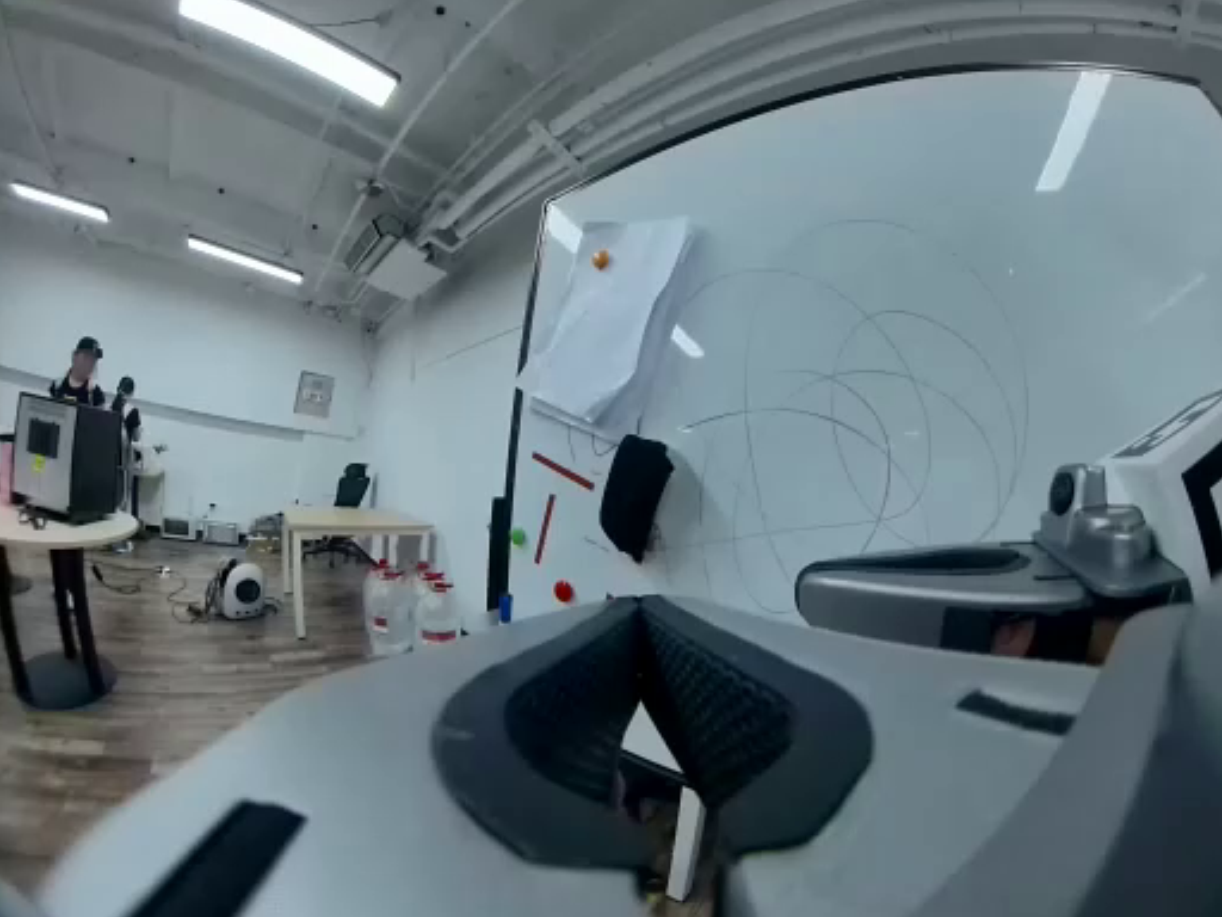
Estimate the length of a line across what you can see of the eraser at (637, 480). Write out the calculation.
True size ≈ 12.6 cm
Edges: (616, 548), (651, 439)
Apparent size = √((651 - 616)² + (548 - 439)²) = 114 px
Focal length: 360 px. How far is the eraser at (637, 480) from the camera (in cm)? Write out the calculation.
Depth = focal length · true size / apparent size = 360 · 12.6 / 114 = 39.8 cm
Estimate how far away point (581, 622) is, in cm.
9.3
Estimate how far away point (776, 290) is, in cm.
37.4
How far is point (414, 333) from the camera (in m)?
3.346
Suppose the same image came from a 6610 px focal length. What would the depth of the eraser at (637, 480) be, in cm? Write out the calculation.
Depth = focal length · true size / apparent size = 6610 · 12.6 / 114 = 730.6 cm
